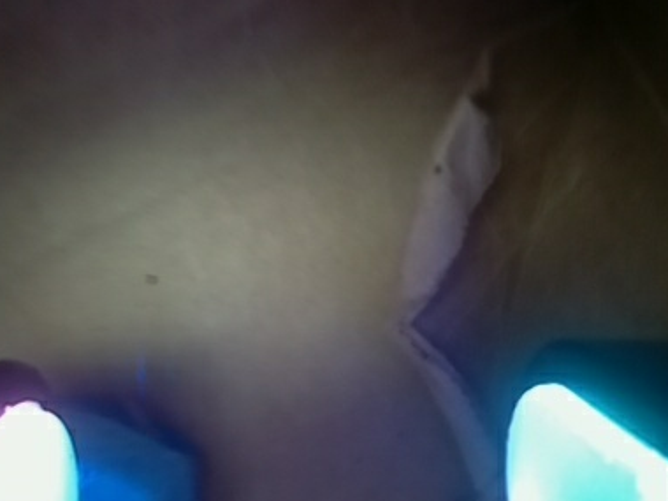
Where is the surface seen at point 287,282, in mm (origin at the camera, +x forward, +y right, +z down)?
(99, -8, 5)

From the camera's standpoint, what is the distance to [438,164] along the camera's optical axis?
100mm

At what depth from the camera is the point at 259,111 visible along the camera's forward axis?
9.9cm

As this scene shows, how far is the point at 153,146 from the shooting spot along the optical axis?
9.9cm

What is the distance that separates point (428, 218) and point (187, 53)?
0.168 ft

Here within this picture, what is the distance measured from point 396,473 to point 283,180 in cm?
5.1

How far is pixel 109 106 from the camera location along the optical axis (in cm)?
9.8

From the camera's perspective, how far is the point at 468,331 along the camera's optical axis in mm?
98

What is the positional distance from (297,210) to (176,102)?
2.9 cm

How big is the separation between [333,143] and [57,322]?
5.8 centimetres

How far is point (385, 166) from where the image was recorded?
100 millimetres

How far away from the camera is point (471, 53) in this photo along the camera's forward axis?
101mm

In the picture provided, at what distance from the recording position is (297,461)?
0.098 metres

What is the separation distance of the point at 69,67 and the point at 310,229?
5.3 centimetres

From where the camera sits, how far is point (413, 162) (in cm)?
10.0

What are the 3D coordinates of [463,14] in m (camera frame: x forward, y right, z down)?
(0.102, 0.023, -0.041)

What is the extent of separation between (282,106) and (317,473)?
0.062 metres

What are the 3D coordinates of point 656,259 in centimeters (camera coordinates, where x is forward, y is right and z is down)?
(9.8, 5.2, 0.1)
